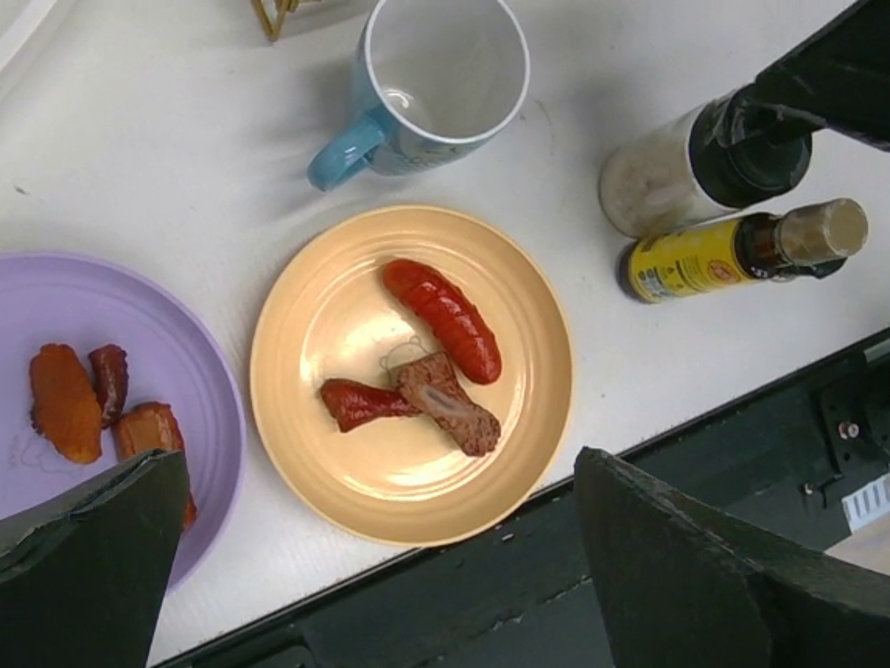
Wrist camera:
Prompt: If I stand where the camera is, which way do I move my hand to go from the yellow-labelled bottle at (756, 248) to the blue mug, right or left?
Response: left

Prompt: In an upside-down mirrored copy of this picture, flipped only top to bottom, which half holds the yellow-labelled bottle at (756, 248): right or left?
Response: right

